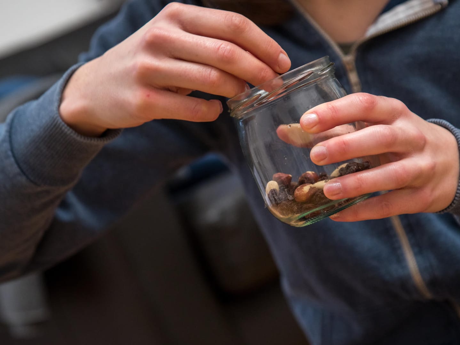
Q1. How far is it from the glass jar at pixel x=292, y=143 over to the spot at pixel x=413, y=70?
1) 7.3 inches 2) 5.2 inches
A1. 1) 7.3 inches

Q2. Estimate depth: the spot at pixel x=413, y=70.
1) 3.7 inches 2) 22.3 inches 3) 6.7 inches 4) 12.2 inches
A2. 2) 22.3 inches

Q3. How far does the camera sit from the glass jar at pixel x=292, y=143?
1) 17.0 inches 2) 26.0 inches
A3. 1) 17.0 inches

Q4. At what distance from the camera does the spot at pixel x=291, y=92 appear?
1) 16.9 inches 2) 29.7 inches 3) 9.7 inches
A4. 1) 16.9 inches

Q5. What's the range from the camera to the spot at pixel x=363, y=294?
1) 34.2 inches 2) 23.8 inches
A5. 2) 23.8 inches

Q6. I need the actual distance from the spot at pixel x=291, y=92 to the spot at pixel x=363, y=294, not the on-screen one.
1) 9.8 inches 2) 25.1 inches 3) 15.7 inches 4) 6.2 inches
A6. 1) 9.8 inches

